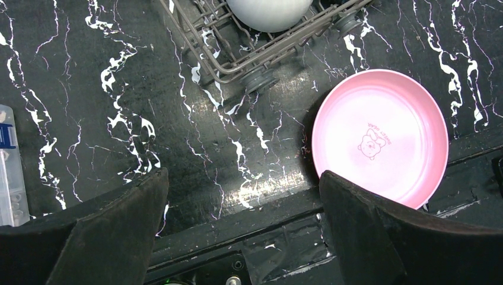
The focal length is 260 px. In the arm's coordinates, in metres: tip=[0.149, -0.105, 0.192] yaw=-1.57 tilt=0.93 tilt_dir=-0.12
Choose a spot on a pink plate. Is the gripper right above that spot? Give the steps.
Pink plate: pixel (381, 141)
Where the gripper would land: (222, 165)
Error right in the picture ≈ 0.221 m
Error up in the picture ≈ 0.033 m
Picture right, in the arm's axes = (cos(yaw), sin(yaw)) = (cos(-1.57), sin(-1.57)) = (0.001, -1.000)
Picture up, in the arm's axes = (-sin(yaw), cos(yaw)) = (1.000, 0.001)
Move = error right × picture right + error up × picture up = 0.221 × (0.001, -1.000) + 0.033 × (1.000, 0.001) = (0.033, -0.221) m
Goal = tip + move = (0.149, -0.105) + (0.033, -0.221) = (0.182, -0.326) m
Distance to move = √(0.033² + (-0.221)²) = 0.223 m
Lined up (within 0.02 m)? 0.223 ≥ 0.02, so no
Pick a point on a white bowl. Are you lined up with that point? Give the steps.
White bowl: pixel (269, 16)
Where the gripper would land: (222, 165)
Error right in the picture ≈ 0.050 m
Error up in the picture ≈ 0.175 m
Picture right, in the arm's axes = (cos(yaw), sin(yaw)) = (cos(-1.57), sin(-1.57)) = (0.001, -1.000)
Picture up, in the arm's axes = (-sin(yaw), cos(yaw)) = (1.000, 0.001)
Move = error right × picture right + error up × picture up = 0.050 × (0.001, -1.000) + 0.175 × (1.000, 0.001) = (0.175, -0.050) m
Goal = tip + move = (0.149, -0.105) + (0.175, -0.050) = (0.324, -0.155) m
Distance to move = √(0.175² + (-0.050)²) = 0.182 m
Lined up (within 0.02 m)? 0.182 ≥ 0.02, so no
